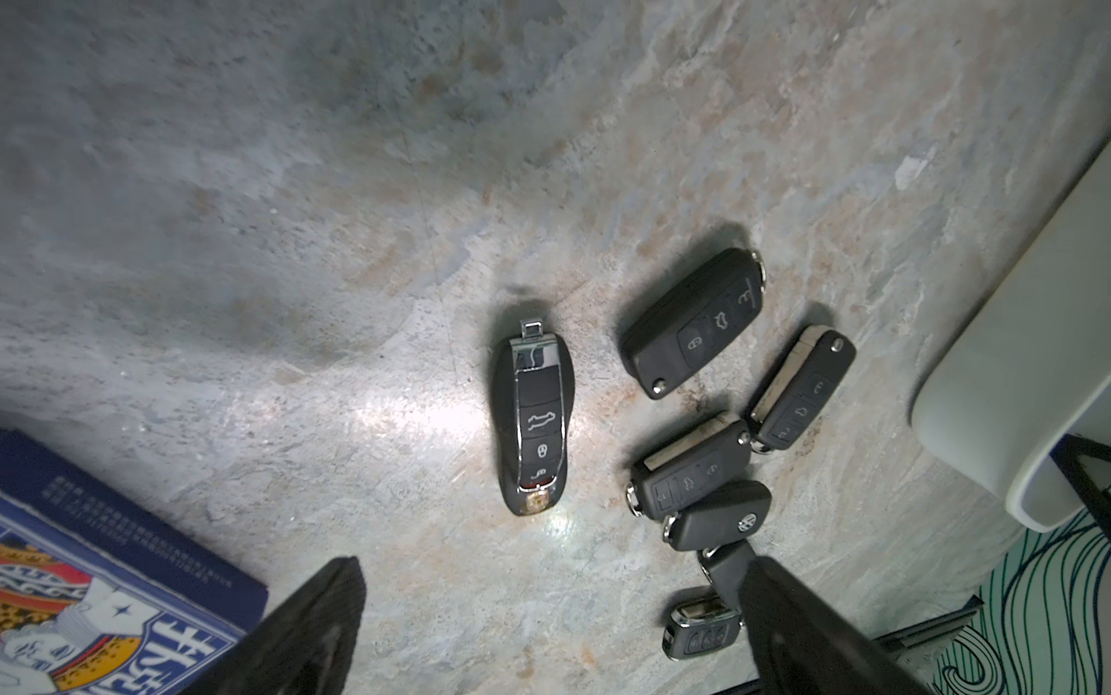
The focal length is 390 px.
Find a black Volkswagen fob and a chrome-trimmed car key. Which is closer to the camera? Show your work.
Black Volkswagen fob: at (719, 519), depth ≈ 21.0 cm
Chrome-trimmed car key: at (823, 353), depth ≈ 18.6 cm
Comparison: 18.6 < 21.0
Closer: chrome-trimmed car key
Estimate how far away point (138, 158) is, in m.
0.093
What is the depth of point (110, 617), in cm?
11.3
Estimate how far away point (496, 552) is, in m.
0.184
